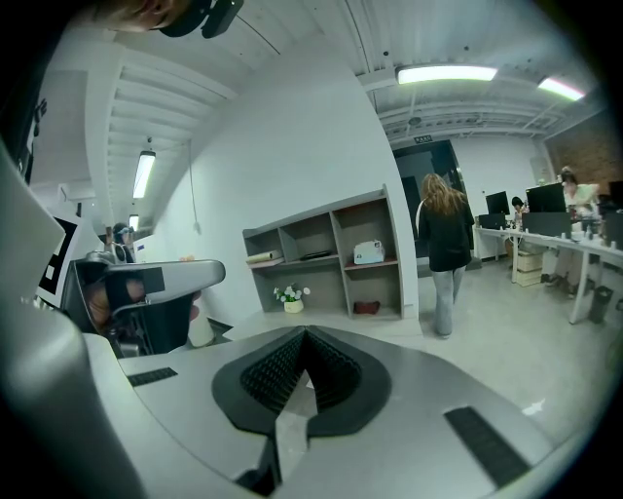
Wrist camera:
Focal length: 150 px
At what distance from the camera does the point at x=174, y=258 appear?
194.3 cm
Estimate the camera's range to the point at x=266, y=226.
93.5 cm
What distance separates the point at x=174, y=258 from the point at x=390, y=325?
300.3 cm
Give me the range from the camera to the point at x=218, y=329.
156.3 cm
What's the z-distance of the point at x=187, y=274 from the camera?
9.7 cm
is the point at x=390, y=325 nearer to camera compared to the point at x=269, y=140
Yes
